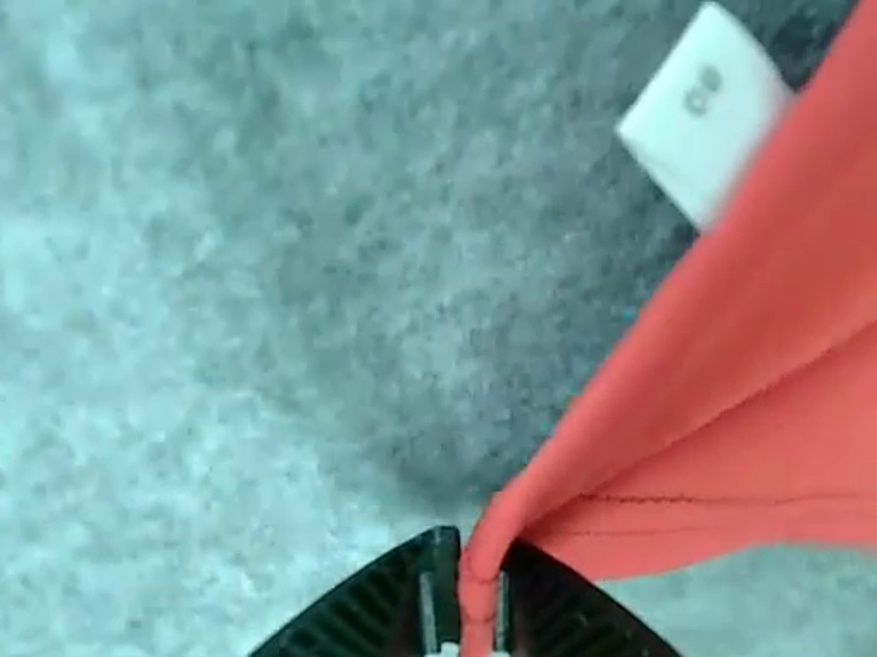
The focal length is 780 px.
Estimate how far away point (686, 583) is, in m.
0.160
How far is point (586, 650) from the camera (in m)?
0.096
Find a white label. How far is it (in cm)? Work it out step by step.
Pixel: (709, 107)
Endpoints: (654, 78), (755, 150)
Size in pixels = √((755 − 654)² + (150 − 78)²) = 124 px
Real size ≈ 1.6 cm
Distance = focal length × real size / size in pixels = 780 × 1.6 / 124 = 10.1 cm
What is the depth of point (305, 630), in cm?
9.8
